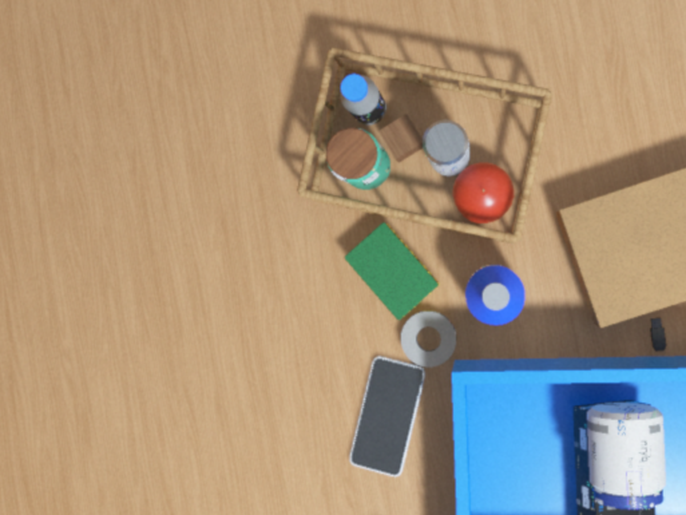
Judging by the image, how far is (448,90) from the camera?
3.616 ft

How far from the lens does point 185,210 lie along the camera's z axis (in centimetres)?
116.6

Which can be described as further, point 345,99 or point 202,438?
point 202,438

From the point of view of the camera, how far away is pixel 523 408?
1093 mm

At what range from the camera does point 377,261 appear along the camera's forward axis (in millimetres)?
1087

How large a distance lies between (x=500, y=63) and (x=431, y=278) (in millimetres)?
295

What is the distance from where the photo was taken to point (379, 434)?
1116 mm

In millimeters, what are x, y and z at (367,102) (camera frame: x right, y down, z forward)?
(29, -185, 1014)

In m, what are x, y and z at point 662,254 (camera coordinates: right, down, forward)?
(0.382, -0.003, 1.012)

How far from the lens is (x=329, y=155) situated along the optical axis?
3.242ft

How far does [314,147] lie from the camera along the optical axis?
1050 mm

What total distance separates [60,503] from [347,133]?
0.646 m

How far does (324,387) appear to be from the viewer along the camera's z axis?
1136mm

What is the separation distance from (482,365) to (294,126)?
398mm

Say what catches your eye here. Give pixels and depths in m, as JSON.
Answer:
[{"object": "box", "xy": [654, 245], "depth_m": 1.013}, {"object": "sponge", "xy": [392, 270], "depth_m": 1.084}, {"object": "plug", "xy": [657, 335], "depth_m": 1.060}, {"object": "bottle", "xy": [495, 294], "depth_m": 0.959}]

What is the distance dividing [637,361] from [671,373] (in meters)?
0.074
